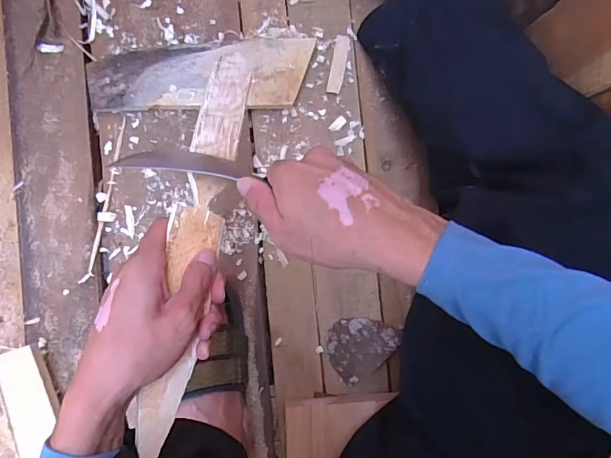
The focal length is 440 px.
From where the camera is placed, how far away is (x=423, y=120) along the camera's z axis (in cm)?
51.5

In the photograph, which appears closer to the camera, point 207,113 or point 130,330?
point 130,330

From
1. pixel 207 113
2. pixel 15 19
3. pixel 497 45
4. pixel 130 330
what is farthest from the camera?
pixel 15 19

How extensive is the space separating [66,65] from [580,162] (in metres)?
0.588

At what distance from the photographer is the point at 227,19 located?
58.1 cm

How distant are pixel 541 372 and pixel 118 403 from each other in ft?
0.913

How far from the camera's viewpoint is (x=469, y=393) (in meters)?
0.416

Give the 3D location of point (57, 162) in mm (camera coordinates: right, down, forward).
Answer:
(-310, -84, 545)

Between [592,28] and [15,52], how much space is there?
67.5 centimetres

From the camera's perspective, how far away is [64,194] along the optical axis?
544mm

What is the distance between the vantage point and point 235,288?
0.560m

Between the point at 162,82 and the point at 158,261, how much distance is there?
318 mm

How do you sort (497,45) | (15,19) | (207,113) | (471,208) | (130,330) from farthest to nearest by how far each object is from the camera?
(15,19) > (497,45) > (471,208) > (207,113) > (130,330)

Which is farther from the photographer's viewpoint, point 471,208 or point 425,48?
point 425,48

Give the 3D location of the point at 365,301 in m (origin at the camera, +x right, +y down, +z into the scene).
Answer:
(0.080, 0.096, 0.580)

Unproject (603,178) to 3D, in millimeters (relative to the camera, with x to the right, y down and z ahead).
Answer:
(260, -44, 381)

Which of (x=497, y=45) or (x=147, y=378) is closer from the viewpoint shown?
(x=147, y=378)

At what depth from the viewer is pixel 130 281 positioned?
0.305 metres

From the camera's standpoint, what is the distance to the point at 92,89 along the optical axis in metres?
0.544

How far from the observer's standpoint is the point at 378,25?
56.0 cm

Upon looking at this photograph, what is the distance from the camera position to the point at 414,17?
1.773 feet

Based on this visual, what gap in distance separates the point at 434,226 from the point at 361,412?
325 mm

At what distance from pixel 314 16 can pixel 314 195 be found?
15.53 inches
